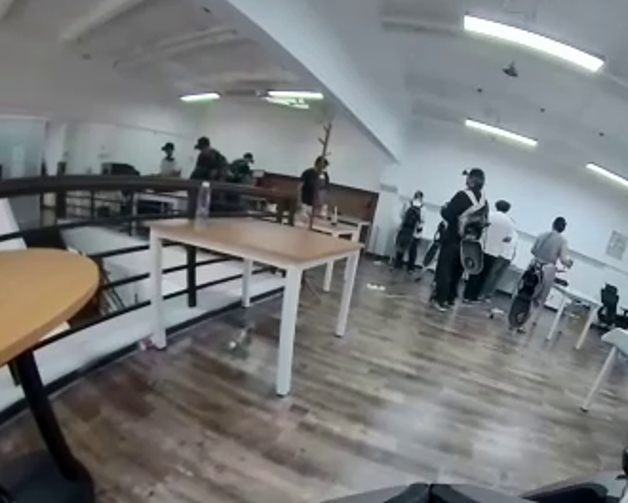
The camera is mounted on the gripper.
- Find how much deeper the spot at pixel (446, 117) is than the spot at pixel (596, 452) in this image. [m]
= 4.41
- Please compare the spot at pixel (164, 300) and the spot at pixel (545, 355) and say which is nearer to the camera.
= spot at pixel (164, 300)
- depth from camera for the spot at pixel (505, 433)
[m]
= 1.16
- Quick one: depth of the spot at pixel (292, 475)? [m]
= 0.95
- How far does the spot at pixel (292, 475) sit from the spot at pixel (545, 355)? [m]
= 3.10
- The spot at pixel (575, 160) is how far from the camera? [m]
= 4.15
